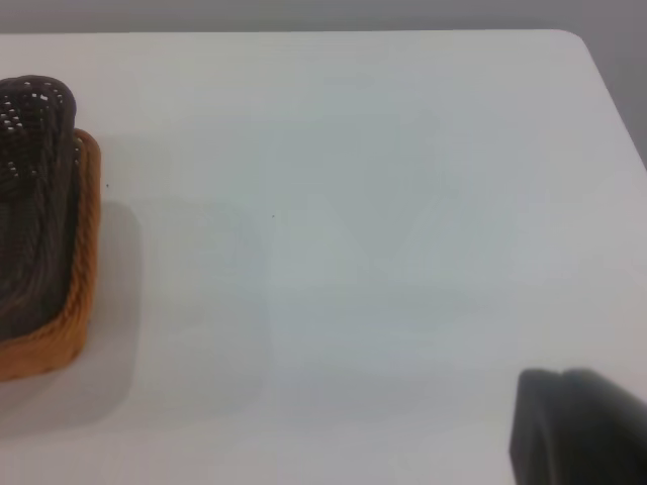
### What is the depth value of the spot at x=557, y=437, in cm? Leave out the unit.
9.9

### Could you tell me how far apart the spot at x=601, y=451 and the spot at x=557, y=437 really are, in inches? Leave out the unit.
0.3

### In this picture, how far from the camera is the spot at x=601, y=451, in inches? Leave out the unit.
3.7

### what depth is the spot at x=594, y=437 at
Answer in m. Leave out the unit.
0.097

